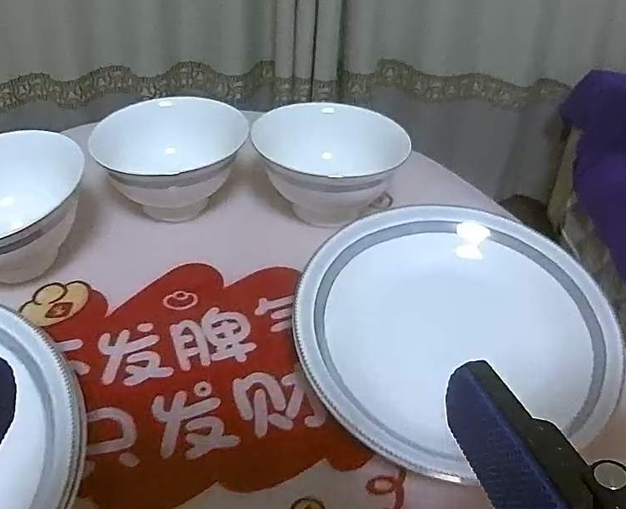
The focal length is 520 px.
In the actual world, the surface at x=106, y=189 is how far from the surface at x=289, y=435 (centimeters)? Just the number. 26.1
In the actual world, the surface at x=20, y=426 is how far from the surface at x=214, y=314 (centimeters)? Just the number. 13.8
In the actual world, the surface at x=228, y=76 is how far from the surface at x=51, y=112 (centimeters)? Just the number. 48.2
